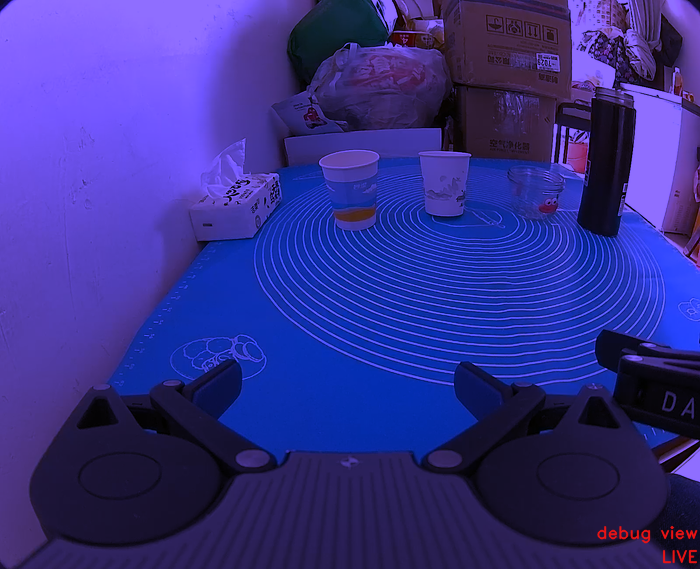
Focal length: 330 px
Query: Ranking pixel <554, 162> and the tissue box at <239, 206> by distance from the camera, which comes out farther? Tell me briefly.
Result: Pixel <554, 162>, I'd say.
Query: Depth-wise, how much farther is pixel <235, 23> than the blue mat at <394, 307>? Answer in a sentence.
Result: It's 7 inches farther away.
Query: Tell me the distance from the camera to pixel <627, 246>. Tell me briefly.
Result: Estimated at 12 inches.
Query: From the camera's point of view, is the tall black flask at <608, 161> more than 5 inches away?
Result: yes
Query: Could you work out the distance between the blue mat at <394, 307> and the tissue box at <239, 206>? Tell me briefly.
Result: About 9 inches apart.
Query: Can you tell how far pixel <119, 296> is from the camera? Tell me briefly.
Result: 10 inches.
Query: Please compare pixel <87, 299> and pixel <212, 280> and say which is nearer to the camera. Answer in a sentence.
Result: The closer one is pixel <87, 299>.
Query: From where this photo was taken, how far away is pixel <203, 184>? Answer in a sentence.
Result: That's 14 inches.
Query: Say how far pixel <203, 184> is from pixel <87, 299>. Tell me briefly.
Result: ~8 inches
